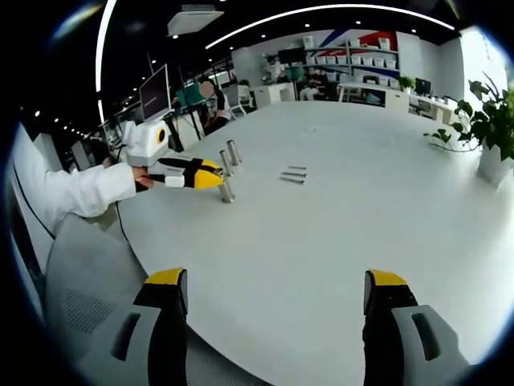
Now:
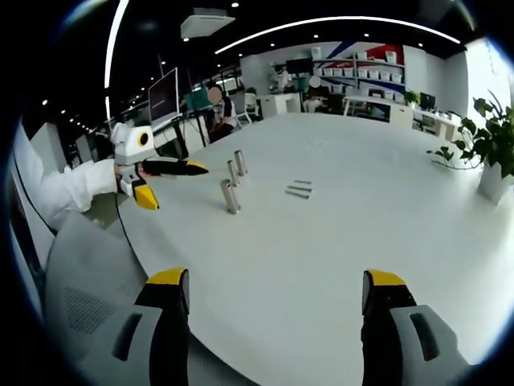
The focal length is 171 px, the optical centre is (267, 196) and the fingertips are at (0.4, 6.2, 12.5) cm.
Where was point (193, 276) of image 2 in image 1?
[191, 271]
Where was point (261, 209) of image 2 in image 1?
[256, 197]
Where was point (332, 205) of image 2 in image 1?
[328, 190]
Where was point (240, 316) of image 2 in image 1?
[239, 310]
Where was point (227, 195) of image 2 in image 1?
[221, 185]
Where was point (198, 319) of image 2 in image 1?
[198, 315]
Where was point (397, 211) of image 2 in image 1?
[395, 196]
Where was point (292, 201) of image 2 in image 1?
[287, 187]
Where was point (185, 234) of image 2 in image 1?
[181, 228]
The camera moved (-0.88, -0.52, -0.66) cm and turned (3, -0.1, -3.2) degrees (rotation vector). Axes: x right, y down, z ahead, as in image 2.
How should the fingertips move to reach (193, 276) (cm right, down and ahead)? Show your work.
In image 1: (191, 271)
Lens distortion: too large to triangulate
Estimated depth: about 21.5 cm
Right of the camera: about -10.8 cm
Down from the camera: about 11.7 cm
From the fingertips = (right, down, depth) - fingertips = (-10.8, 11.7, 21.5) - (0.4, 6.2, 12.5) = (-11.2, 5.5, 9.0) cm
Is that point where the fingertips would close? no
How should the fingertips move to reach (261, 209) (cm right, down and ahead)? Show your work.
In image 1: (256, 197)
Lens distortion: small
Without the rotation = (256, 197) rotated by (-3, 0.1, 3.2) degrees = (256, 205)
Disparity in x = 256 - 261 = -5 px, too small to triangulate
Estimated depth: about 31.8 cm
Right of the camera = (x - centre x) * depth / focal length = (261 - 267) * 31.8 / 171 = -1.1 cm
Down from the camera = (y - centre y) * depth / focal length = (209 - 196) * 31.8 / 171 = 2.4 cm
From the fingertips = (right, down, depth) - fingertips = (-1.1, 2.4, 31.8) - (0.4, 6.2, 12.5) = (-1.5, -3.8, 19.3) cm
Is that point where the fingertips would close? no
